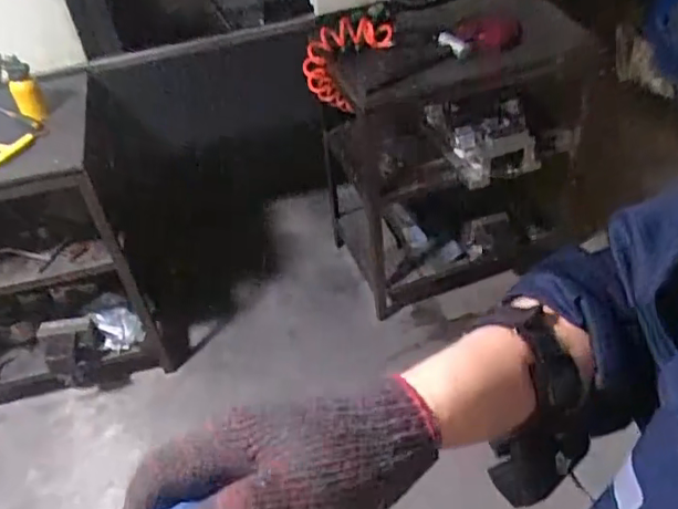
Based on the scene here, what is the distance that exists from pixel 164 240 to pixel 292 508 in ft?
5.766

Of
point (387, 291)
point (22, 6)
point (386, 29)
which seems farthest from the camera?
point (387, 291)

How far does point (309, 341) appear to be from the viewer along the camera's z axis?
6.995 feet

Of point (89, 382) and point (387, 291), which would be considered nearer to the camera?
point (89, 382)

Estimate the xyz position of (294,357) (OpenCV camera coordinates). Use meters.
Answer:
(-0.142, 0.334, 2.086)

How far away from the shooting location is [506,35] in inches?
61.87

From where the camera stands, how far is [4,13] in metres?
1.324

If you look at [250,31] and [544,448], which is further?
[250,31]

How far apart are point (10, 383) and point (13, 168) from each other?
0.597m

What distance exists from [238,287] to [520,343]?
174.4 centimetres

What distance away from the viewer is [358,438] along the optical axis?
0.292 m

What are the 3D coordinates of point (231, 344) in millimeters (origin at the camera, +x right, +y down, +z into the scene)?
(-336, 283, 2028)

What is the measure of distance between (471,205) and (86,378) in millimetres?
1128

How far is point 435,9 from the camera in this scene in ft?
5.598

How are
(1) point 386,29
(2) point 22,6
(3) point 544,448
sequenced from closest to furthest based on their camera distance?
(3) point 544,448
(2) point 22,6
(1) point 386,29

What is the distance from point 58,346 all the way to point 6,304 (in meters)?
0.204

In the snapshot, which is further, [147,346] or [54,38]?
[147,346]

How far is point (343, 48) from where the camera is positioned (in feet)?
4.950

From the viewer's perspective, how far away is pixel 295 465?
27.8cm

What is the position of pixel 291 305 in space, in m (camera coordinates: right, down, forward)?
(-0.156, 0.169, 2.126)

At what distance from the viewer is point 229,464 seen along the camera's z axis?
288 mm

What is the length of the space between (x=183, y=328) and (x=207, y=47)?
81.5 cm

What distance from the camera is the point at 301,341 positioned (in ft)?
6.965
